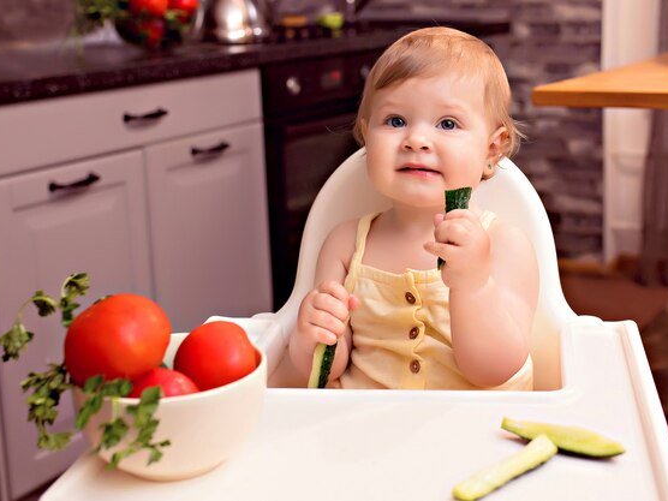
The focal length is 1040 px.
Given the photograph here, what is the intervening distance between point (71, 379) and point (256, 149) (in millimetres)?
2136

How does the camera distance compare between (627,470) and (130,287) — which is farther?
(130,287)

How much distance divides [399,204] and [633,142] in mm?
2935

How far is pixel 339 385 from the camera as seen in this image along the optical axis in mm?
1355

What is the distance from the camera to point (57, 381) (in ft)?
2.60

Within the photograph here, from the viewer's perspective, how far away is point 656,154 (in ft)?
13.1

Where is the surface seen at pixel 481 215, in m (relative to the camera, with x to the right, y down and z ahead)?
(0.19, -0.04, 1.33)

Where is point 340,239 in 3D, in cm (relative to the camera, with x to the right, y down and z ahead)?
(1, -1, 139)

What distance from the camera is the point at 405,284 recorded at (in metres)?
1.32

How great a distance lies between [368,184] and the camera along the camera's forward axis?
1470 mm

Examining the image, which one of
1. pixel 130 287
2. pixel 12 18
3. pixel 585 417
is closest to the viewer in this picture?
pixel 585 417

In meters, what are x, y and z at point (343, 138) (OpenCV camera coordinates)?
(0.03, -0.35, 3.27)

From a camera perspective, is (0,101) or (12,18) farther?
(12,18)

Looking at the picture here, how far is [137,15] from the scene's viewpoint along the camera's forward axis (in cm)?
296

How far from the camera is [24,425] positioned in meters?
2.28

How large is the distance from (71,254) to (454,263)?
57.0 inches

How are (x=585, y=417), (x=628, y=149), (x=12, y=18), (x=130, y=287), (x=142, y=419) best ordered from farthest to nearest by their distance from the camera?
(x=628, y=149) > (x=12, y=18) > (x=130, y=287) > (x=585, y=417) > (x=142, y=419)

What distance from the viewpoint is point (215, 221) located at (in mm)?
2820

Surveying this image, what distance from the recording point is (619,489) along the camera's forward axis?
0.82 m

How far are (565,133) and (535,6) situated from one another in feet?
1.68

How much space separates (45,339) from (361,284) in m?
1.19

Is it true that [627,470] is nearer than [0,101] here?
Yes

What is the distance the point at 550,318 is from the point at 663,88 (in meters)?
0.93
